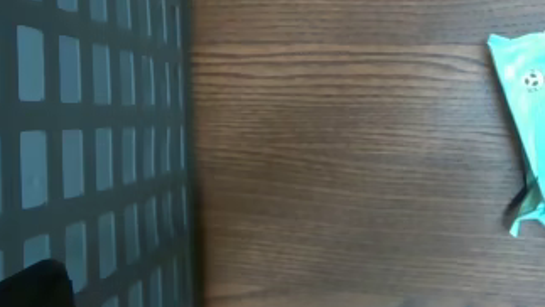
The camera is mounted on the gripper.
Operator: As seen in the photo, which lies farther from the camera: the surface at column 196, row 169 or the surface at column 162, row 140?
A) the surface at column 196, row 169
B) the surface at column 162, row 140
Robot: A
Operator: How far off is the surface at column 0, row 245 from whoever took this picture?
A) 93.7 cm
B) 18.5 cm
C) 54.5 cm
D) 31.7 cm
Robot: B
Operator: Is distance camera to the surface at column 485, row 204 smaller than 17 cm?
A) No
B) Yes
Robot: A
Operator: What is the depth value of the surface at column 453, row 240?
A) 10.7 cm
B) 34.4 cm
C) 6.0 cm
D) 19.2 cm
Robot: B
Operator: camera to the surface at column 334, row 257 distance pls
A) 36.8 cm
B) 14.5 cm
C) 9.1 cm
D) 23.1 cm
Robot: A
